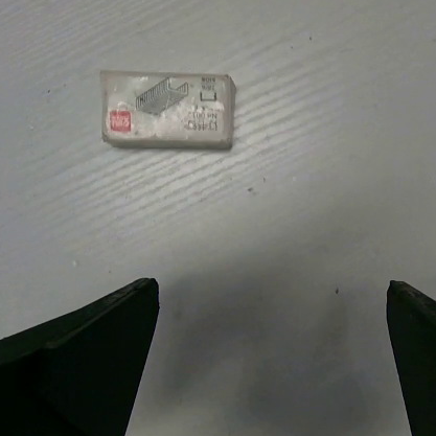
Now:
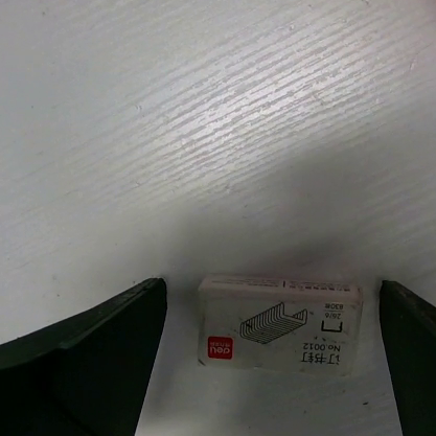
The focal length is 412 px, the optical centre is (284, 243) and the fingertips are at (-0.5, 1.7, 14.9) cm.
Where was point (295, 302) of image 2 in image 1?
[177, 76]
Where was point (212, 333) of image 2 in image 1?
[113, 107]
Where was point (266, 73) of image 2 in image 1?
out of view
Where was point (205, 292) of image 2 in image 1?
[105, 72]
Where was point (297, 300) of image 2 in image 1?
[179, 75]
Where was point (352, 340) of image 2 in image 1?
[226, 110]
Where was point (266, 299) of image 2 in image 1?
[155, 76]
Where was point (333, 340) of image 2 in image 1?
[210, 108]
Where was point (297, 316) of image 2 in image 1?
[180, 89]
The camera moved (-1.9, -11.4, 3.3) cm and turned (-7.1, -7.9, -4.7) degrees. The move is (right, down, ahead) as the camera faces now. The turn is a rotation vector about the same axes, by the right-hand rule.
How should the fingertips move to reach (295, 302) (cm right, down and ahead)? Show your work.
Same point in image 1: (177, 76)
Lens distortion: small
Corrected for the turn = (177, 76) rotated by (7.1, 7.9, 4.7) degrees = (248, 12)
Disparity in y = 12 - 302 = -290 px
Pixels from centre = 12 - 243 = -231 px
Depth = (focal length × move down - pixels from centre × move ahead) / disparity = (412 × (-11.4) - (-231) × 3.3) / (-290) = (-4696.8 - (-762.3)) / (-290) = -3934.5 / (-290) = 13.6 cm
Right of the camera = (x - centre x) × depth / focal length = (295 - 284) × 13.6 / 412 = 0.4 cm
Down from the camera = (y - centre y) × depth / focal length = (302 - 243) × 13.6 / 412 = 1.9 cm
From the fingertips = (right, down, depth) - fingertips = (0.4, 1.9, 13.6) - (-0.5, 1.7, 14.9) = (0.9, 0.2, -1.3) cm
If I closed now, would that point be between the fingertips? yes
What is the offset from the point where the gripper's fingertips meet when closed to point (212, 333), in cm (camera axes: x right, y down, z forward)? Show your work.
Same point in image 1: (113, 107)
Lens distortion: small
Corrected for the turn = (113, 107) rotated by (7.1, 7.9, 4.7) degrees = (183, 44)
Disparity in y = 44 - 333 = -289 px
Pixels from centre = 44 - 243 = -199 px
Depth = (focal length × move down - pixels from centre × move ahead) / disparity = (412 × (-11.4) - (-199) × 3.3) / (-289) = (-4696.8 - (-656.7)) / (-289) = -4040.1 / (-289) = 14.0 cm
Right of the camera = (x - centre x) × depth / focal length = (212 - 284) × 14.0 / 412 = -2.4 cm
Down from the camera = (y - centre y) × depth / focal length = (333 - 243) × 14.0 / 412 = 3.1 cm
From the fingertips = (right, down, depth) - fingertips = (-2.4, 3.1, 14.0) - (-0.5, 1.7, 14.9) = (-1.9, 1.4, -0.9) cm
If I closed now, would that point be between the fingertips? yes
